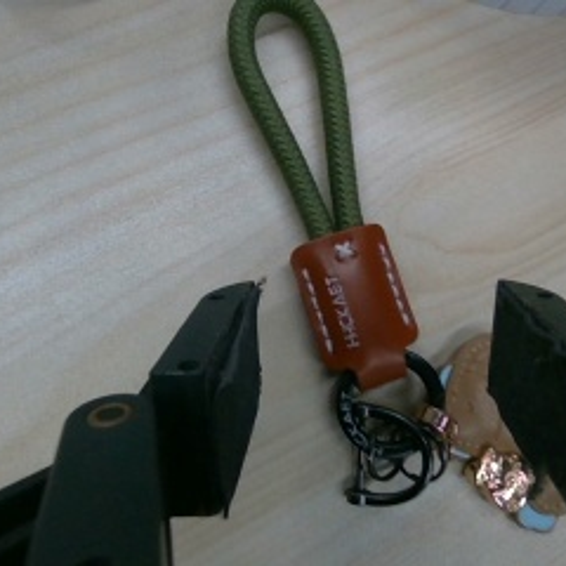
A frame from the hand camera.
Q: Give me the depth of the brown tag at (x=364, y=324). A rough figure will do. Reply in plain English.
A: From the lens, the brown tag at (x=364, y=324) is about 13cm away.
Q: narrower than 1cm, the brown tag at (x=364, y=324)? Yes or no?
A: no
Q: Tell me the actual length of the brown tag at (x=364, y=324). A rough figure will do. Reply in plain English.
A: The longest visible dimension of the brown tag at (x=364, y=324) is 4cm.
